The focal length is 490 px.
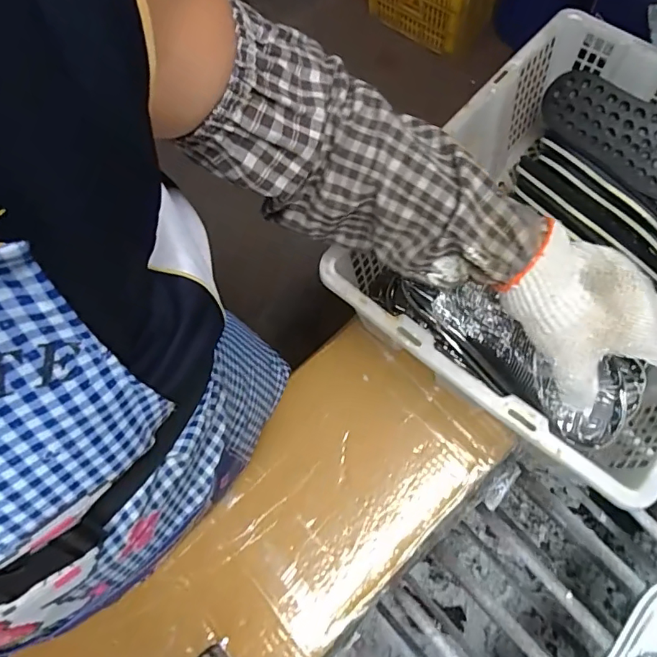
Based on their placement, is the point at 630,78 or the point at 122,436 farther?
the point at 630,78

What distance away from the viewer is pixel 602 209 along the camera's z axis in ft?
1.886

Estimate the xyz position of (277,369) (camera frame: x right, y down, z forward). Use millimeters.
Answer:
(-55, 46, 577)

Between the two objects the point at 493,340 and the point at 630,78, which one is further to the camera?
the point at 630,78

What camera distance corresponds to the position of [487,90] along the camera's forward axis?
531 mm

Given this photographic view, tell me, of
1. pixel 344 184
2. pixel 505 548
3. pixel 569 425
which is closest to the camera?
pixel 344 184

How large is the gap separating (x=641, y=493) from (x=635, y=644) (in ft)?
0.841

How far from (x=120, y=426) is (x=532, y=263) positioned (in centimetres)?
26.1

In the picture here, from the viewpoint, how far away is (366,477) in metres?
0.559

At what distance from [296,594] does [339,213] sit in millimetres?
399

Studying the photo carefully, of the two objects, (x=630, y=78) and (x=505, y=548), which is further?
(x=505, y=548)

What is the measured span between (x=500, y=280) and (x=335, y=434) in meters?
0.321

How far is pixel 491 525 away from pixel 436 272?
0.933 metres

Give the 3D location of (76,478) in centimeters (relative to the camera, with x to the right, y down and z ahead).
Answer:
(-12.1, 7.2, 26.2)

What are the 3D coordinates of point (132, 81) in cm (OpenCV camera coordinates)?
(-6.8, -8.7, 17.6)

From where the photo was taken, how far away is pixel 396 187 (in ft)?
1.110

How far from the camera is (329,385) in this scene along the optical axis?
0.606 meters

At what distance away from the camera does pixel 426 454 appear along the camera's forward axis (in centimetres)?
56.2

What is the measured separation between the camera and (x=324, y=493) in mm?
562

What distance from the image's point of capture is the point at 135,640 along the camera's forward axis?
21.38 inches

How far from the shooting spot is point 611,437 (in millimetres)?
415

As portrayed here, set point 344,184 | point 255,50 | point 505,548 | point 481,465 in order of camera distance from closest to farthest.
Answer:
point 255,50
point 344,184
point 481,465
point 505,548
